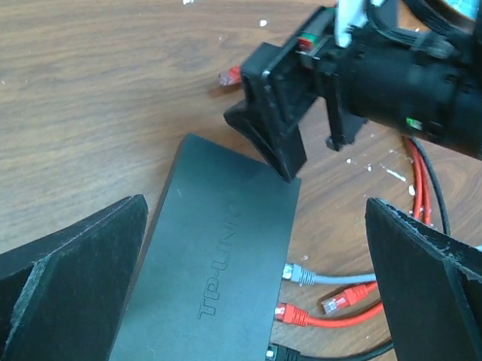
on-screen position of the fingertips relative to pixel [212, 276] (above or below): above
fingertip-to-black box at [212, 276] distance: 13 cm
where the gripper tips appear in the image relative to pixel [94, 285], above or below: above
